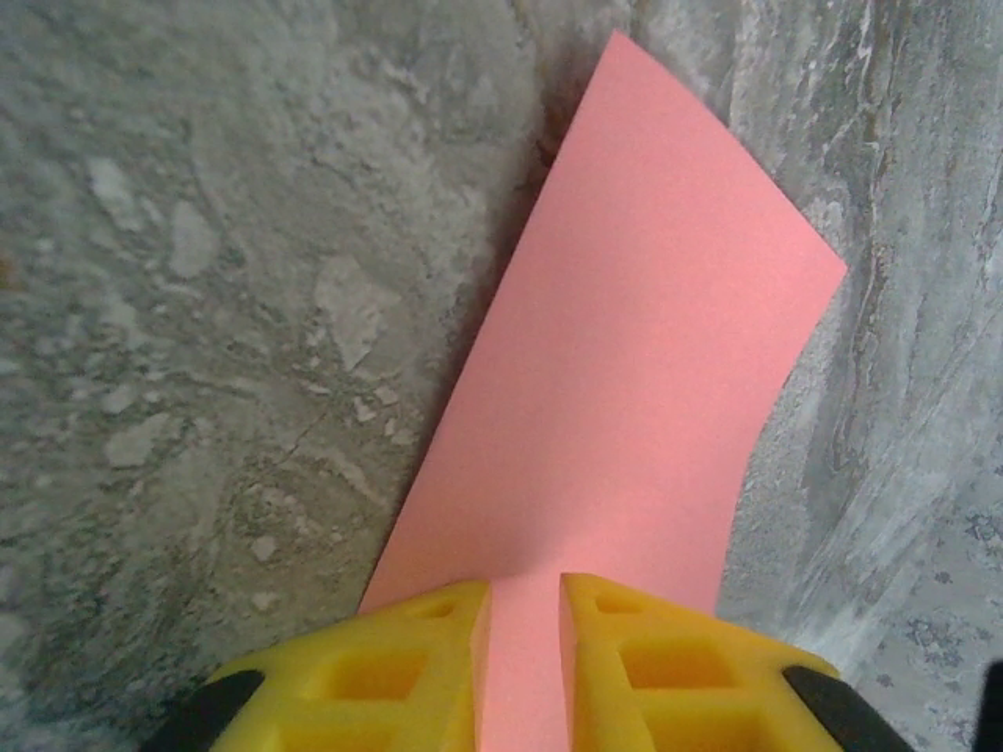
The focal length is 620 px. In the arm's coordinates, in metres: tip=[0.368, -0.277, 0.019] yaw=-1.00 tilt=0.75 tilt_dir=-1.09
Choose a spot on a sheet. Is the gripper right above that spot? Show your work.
Sheet: pixel (627, 347)
Going straight down, the gripper lands at: (505, 597)
Gap right in the image ≈ 0.024 m
Gap up in the image ≈ 0.036 m
Image right, in the arm's axes = (cos(yaw), sin(yaw)) = (cos(-1.00), sin(-1.00)) = (0.540, -0.841)
Image up, in the arm's axes = (-sin(yaw), cos(yaw)) = (0.841, 0.540)
Move = gap right × image right + gap up × image up = 0.024 × (0.540, -0.841) + 0.036 × (0.841, 0.540) = (0.043, -0.001) m
New position = tip + move = (0.368, -0.277) + (0.043, -0.001) = (0.411, -0.278) m
Distance to move = √(0.043² + (-0.001)²) = 0.043 m
Lined up (within 0.02 m)? 0.043 ≥ 0.02, so no
